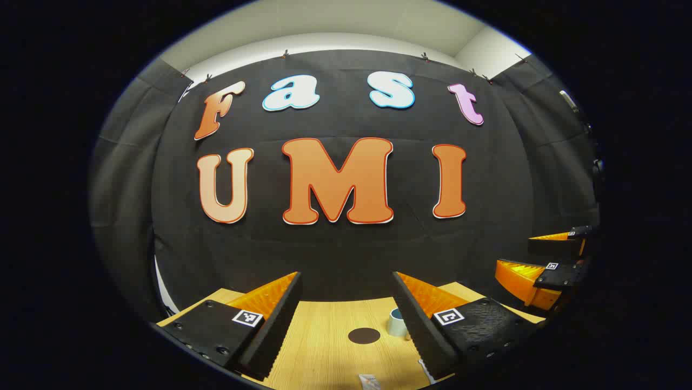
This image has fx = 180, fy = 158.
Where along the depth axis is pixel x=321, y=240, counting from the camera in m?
About 0.629 m

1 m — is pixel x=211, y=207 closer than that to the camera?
Yes

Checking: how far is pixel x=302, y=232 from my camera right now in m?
About 0.627 m

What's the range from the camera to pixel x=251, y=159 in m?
About 0.624 m

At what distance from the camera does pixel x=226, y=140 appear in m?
About 0.625 m

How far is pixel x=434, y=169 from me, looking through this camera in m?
About 0.650 m

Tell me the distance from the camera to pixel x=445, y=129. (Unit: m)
About 0.663 m

